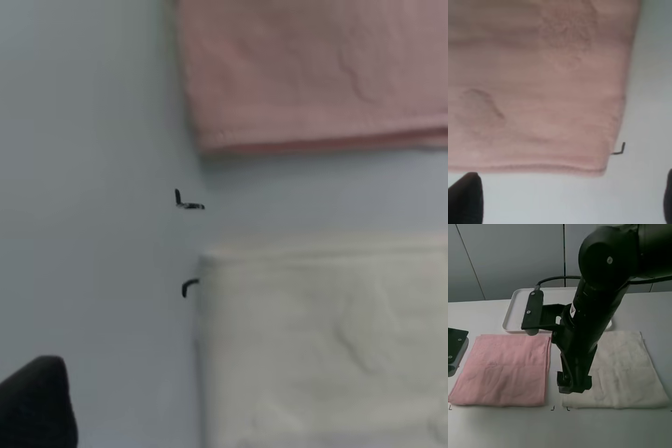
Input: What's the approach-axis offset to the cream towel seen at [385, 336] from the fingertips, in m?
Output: 0.106 m
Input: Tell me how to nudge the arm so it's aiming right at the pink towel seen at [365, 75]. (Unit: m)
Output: 0.035 m to the right; 0.044 m up
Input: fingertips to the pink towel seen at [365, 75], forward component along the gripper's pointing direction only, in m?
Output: 0.137 m
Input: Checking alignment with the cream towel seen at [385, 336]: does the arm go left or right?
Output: right
